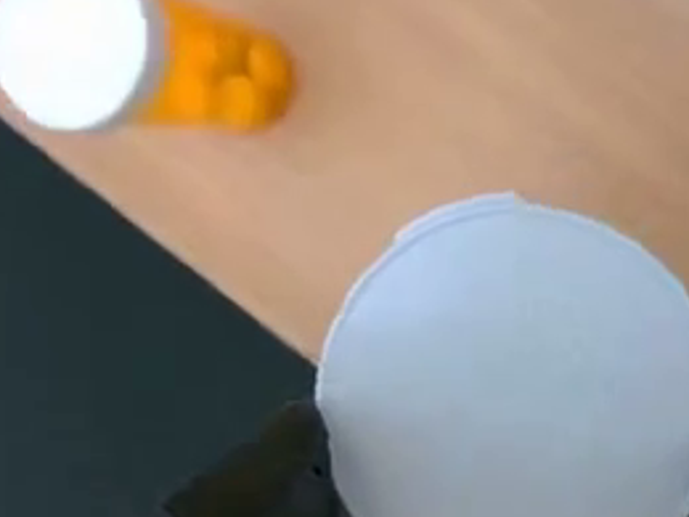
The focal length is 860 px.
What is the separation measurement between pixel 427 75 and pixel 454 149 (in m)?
0.02

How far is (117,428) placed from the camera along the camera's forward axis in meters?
0.38

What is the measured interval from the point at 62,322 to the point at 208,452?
0.09m

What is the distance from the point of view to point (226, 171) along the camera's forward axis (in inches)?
7.63

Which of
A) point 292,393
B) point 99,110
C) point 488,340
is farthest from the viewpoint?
point 292,393

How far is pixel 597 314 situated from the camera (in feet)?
0.31

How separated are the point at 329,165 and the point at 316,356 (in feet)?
0.14

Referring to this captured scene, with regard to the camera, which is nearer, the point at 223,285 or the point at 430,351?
the point at 430,351

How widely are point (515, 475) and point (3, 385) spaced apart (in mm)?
348

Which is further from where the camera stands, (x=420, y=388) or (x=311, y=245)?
(x=311, y=245)

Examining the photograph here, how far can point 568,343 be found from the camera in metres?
0.09

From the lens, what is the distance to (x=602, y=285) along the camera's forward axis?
0.09 metres

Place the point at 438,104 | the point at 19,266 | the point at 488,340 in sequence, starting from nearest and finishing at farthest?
the point at 488,340
the point at 438,104
the point at 19,266

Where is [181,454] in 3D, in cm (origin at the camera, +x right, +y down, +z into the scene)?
(-6.9, 8.4, 37.4)

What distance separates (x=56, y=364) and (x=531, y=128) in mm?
280

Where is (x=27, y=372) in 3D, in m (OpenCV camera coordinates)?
(-0.138, 0.051, 0.393)

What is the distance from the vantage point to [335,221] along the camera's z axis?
7.37 inches

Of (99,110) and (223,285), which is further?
(223,285)

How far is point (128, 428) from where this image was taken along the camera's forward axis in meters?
0.38

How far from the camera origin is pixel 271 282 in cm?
19.3

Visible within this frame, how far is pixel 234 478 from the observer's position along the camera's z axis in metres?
0.08

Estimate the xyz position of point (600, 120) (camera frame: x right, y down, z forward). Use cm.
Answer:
(5.1, -2.7, 16.8)
